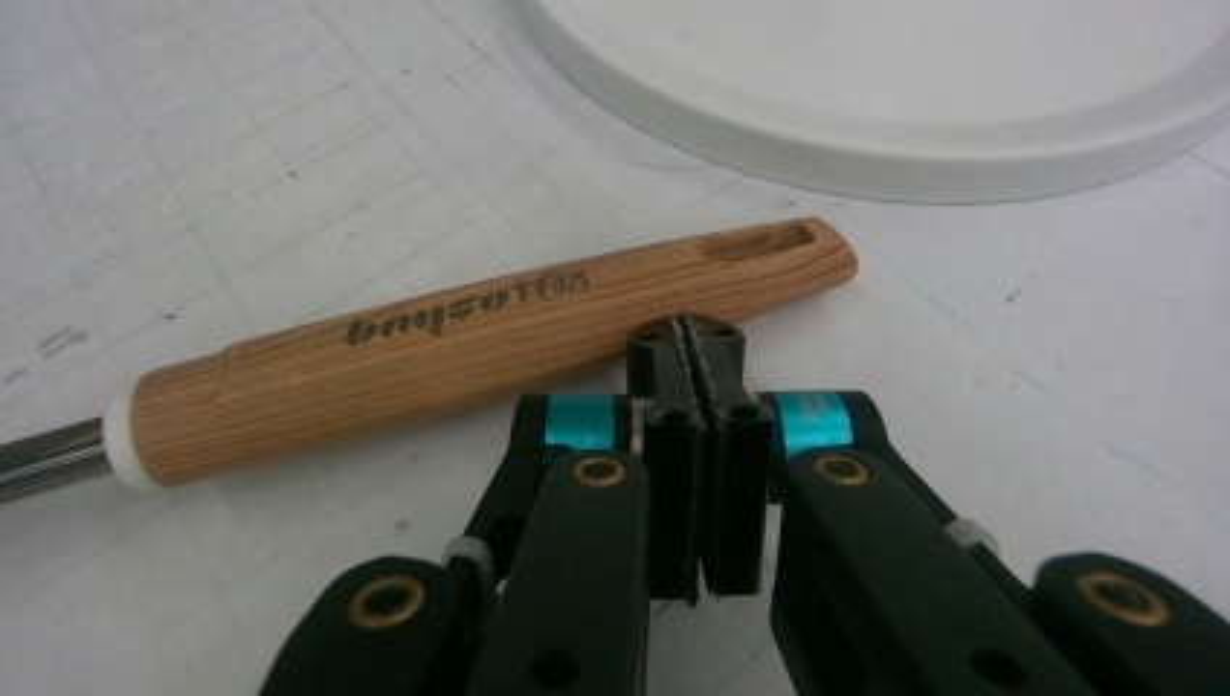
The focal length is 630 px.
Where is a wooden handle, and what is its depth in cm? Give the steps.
Position in the image: (378, 369)
Opposite edges: (131, 433), (849, 246)
Span in the image = √((849 − 131)² + (433 − 246)²) = 742 px
Actual span ≈ 12.3 cm
Distance from the camera = focal length × actual span / span in the image = 630 × 12.3 / 742 = 10.4 cm
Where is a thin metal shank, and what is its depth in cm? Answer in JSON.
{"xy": [56, 456], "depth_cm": 10.4}
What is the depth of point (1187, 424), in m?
0.11
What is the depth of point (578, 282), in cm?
10.4
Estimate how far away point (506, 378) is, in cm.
10.6
